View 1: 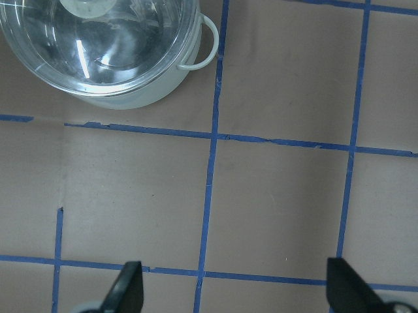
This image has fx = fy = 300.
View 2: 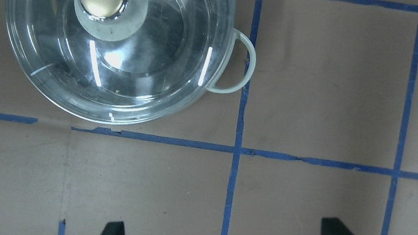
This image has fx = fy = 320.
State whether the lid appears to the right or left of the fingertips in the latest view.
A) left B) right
A) left
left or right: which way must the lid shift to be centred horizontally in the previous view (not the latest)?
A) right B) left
A) right
